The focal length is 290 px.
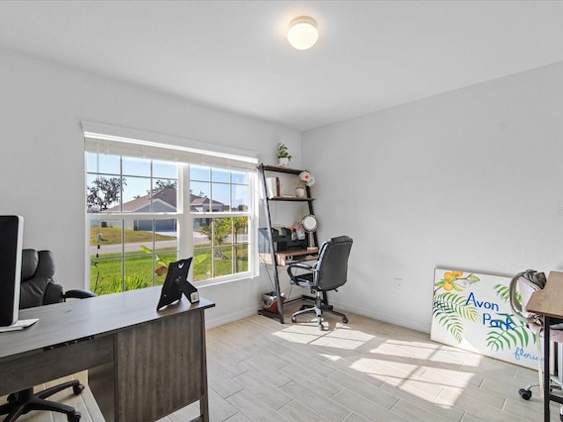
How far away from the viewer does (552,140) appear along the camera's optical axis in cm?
243

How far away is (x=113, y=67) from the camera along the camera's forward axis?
2409 mm

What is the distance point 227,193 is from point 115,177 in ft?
4.17

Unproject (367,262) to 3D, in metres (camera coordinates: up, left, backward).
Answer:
(-0.65, -1.09, -3.64)

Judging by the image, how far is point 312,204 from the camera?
14.0 feet

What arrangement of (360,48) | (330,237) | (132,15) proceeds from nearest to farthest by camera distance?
(132,15) → (360,48) → (330,237)

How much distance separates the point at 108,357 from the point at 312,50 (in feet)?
7.76

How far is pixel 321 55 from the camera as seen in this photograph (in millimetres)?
2278

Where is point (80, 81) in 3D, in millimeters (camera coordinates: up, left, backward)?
(1112, 1724, -2460)

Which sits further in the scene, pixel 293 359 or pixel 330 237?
pixel 330 237

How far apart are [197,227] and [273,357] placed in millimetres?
1609

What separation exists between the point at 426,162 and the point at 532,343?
1.88 metres

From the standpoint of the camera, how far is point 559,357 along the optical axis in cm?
226

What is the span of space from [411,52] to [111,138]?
267cm

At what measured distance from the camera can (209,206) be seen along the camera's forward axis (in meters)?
3.44

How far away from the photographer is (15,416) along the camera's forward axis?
168 cm

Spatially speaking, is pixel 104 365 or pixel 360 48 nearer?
pixel 104 365

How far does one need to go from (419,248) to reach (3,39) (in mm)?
4037

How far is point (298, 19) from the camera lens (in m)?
1.83

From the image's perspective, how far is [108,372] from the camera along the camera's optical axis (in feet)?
4.73

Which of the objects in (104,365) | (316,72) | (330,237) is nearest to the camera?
(104,365)

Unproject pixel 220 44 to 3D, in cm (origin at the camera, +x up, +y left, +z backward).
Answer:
(122, 44, -209)

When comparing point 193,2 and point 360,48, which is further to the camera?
point 360,48
